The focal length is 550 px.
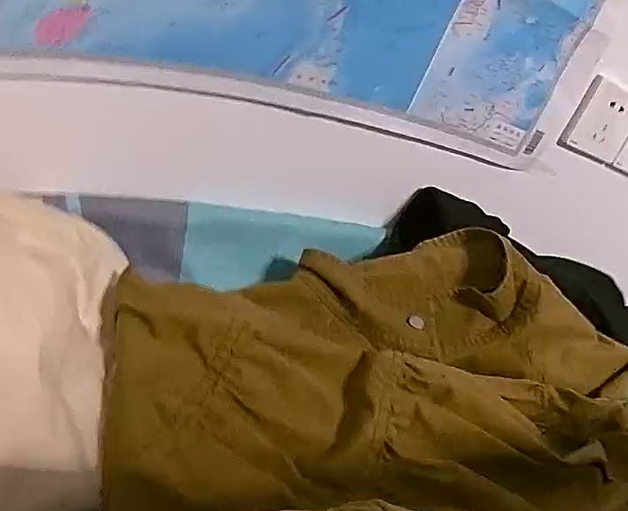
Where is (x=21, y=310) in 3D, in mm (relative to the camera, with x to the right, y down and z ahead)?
(-156, 21, 263)

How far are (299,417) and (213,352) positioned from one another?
60 millimetres

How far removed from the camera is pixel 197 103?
0.419 metres

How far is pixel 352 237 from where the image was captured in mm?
526

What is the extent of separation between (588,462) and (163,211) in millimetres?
394

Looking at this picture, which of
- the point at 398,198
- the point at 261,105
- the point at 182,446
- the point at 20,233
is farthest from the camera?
the point at 398,198

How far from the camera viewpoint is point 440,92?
467 millimetres

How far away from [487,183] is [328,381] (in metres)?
0.327

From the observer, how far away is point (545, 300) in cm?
44.1

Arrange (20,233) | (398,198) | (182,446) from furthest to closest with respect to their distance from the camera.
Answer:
(398,198) > (20,233) > (182,446)

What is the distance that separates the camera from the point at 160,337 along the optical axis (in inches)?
11.86

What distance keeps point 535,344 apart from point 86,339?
1.142 ft

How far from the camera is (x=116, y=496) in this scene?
24.1cm

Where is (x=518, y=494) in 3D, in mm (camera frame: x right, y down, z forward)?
(132, 150, 309)

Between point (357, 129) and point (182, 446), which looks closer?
point (182, 446)

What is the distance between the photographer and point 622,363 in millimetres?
453

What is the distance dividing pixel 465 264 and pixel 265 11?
0.873ft

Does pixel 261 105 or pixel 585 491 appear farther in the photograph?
pixel 261 105

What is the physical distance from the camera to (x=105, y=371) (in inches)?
11.08

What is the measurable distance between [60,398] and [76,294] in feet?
0.271

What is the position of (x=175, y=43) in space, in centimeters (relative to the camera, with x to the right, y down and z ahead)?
(-10.4, -16.3, 38.2)

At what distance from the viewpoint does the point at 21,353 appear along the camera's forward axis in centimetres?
24.7

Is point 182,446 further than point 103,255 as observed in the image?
No
